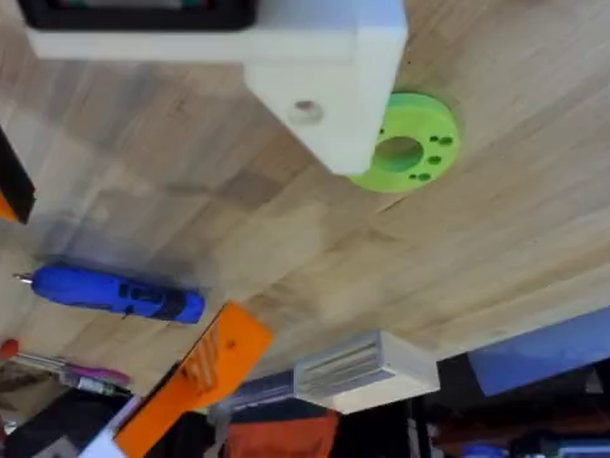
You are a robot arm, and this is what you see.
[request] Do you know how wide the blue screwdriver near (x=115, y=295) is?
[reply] Approx. 0.043 metres
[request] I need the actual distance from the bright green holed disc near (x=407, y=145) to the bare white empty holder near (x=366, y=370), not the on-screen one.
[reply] Approx. 0.371 metres
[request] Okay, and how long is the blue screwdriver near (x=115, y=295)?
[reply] Approx. 0.223 metres
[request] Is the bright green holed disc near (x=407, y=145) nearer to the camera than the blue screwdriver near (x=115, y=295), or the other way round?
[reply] The bright green holed disc
